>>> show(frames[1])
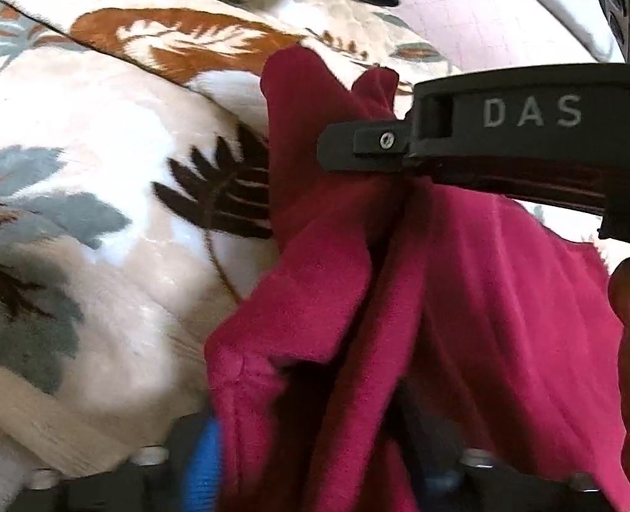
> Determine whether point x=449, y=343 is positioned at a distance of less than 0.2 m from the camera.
Yep.
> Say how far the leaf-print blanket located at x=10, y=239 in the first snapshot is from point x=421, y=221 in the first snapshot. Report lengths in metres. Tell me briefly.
It's about 0.141 m.
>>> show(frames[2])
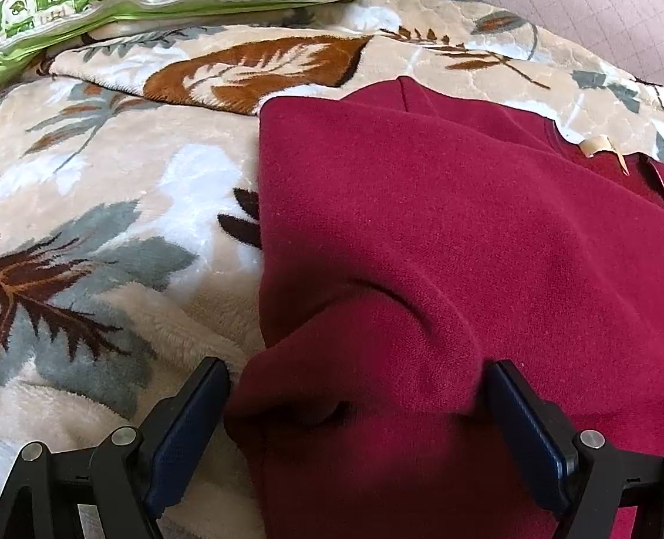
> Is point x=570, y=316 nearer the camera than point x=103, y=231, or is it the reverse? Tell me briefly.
Going with point x=570, y=316.
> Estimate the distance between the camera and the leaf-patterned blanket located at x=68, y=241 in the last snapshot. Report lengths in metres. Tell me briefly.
0.146 m from the camera.
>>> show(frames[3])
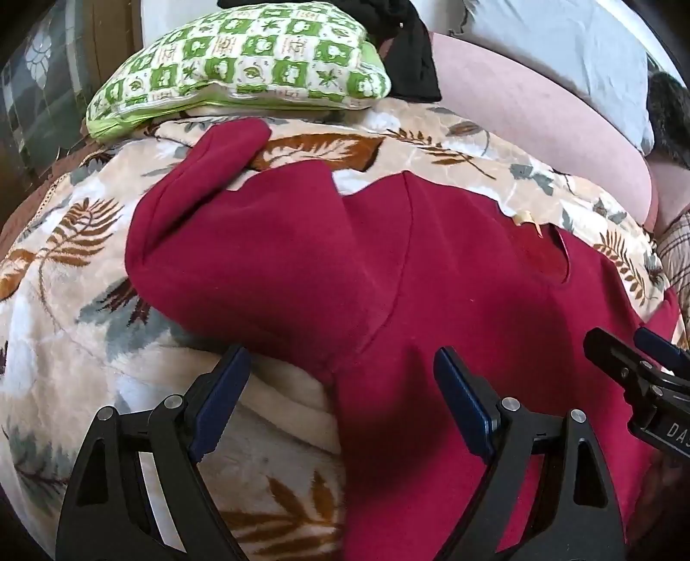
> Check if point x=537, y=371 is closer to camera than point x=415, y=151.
Yep.
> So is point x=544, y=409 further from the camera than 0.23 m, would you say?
Nope.
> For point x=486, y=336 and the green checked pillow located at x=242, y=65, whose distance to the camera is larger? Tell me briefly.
The green checked pillow located at x=242, y=65.
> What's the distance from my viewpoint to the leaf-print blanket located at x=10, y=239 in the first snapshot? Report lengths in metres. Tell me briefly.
0.098 m from the camera.
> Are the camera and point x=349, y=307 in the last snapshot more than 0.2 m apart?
Nope.
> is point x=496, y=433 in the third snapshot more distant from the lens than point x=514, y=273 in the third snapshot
Nope.
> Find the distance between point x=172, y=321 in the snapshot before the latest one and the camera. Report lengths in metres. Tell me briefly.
0.121 m, roughly.
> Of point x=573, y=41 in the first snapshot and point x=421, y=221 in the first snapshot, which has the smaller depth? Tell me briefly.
That's point x=421, y=221 in the first snapshot.
